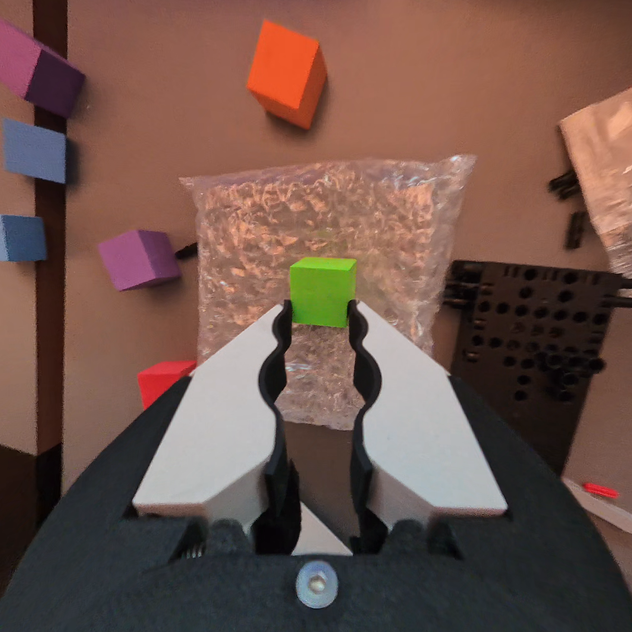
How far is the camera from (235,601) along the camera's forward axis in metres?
0.044

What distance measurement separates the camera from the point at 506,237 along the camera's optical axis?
0.569 ft

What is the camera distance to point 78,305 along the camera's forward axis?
222 millimetres

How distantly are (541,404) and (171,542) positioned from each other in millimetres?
168

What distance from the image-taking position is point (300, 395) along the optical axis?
0.587 feet

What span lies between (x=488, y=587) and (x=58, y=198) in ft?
0.871

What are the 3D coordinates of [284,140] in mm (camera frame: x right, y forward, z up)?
(-16, 185, 88)

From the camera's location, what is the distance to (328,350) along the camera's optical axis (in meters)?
0.172

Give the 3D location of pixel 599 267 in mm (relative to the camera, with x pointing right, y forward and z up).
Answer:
(137, 168, 22)

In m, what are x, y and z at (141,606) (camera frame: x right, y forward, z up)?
(-0.023, 0.044, -0.039)

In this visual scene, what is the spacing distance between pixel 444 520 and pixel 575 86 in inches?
7.55

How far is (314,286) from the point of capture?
13.8 centimetres

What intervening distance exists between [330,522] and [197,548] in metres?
0.186

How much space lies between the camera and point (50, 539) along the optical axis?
0.056 metres

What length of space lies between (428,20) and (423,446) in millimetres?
186

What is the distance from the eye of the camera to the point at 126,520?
59mm

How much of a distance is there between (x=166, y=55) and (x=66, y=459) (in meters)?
0.263

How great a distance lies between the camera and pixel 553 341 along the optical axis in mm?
155
